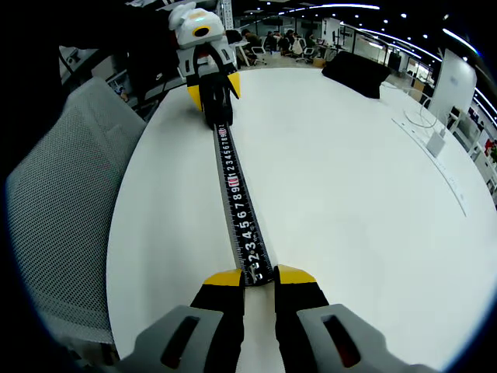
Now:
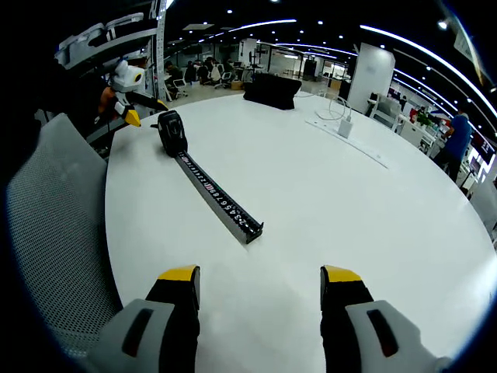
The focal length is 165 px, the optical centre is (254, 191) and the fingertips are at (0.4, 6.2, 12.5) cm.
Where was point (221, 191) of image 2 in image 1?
[244, 188]
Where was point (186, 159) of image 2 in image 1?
[224, 133]
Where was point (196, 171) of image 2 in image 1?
[228, 152]
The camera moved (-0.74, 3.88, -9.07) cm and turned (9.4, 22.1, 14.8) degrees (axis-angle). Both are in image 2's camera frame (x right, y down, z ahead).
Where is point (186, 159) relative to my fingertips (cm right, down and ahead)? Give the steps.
Match in image 1: (224, 133)
Lens distortion: too large to triangulate
Depth by eye ≈ 28.6 cm
Right of the camera ≈ -12.6 cm
Down from the camera ≈ -5.9 cm
From the fingertips = (right, down, depth) - fingertips = (-12.6, -5.9, 28.6) - (0.4, 6.2, 12.5) = (-13.0, -12.1, 16.1) cm
Is that point where the fingertips would close? no
